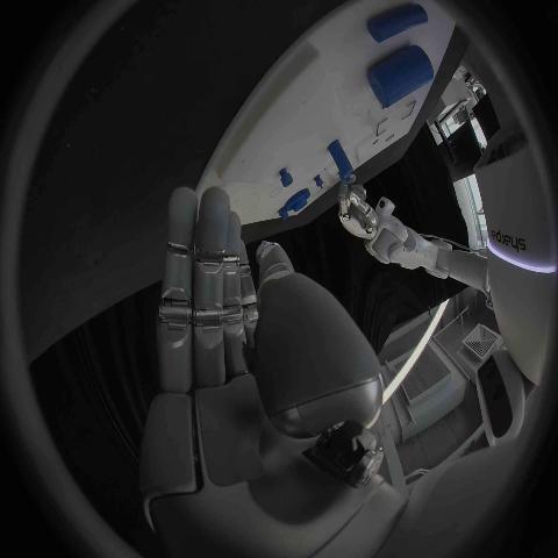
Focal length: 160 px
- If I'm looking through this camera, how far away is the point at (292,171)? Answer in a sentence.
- That's 175 mm.
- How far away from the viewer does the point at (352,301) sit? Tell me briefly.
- Maybe 1077 mm.
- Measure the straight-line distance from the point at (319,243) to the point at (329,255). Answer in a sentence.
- It comes to 99 mm.
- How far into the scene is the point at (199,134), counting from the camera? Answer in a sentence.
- It's 86 mm away.
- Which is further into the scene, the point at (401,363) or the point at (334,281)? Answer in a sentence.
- That's the point at (401,363).
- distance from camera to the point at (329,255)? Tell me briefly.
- Roughly 1039 mm from the viewpoint.
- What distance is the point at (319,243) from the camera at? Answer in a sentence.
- Its depth is about 1031 mm.
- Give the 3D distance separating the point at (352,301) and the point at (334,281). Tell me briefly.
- 207 mm
